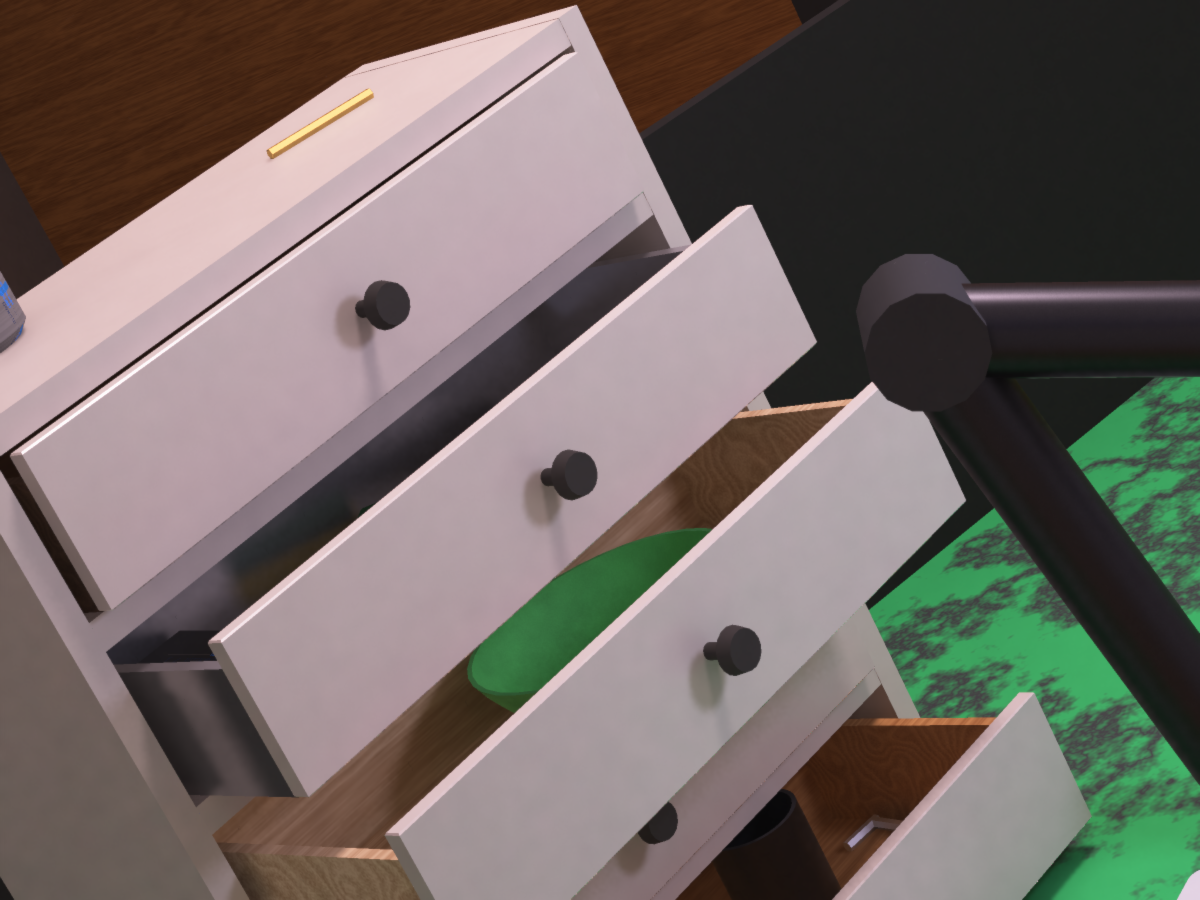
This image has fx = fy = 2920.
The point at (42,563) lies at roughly 1.5 meters from the camera.
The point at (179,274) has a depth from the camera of 1.6 meters.
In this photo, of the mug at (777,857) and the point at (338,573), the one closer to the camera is the point at (338,573).
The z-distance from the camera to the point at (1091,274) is 2.4 meters.
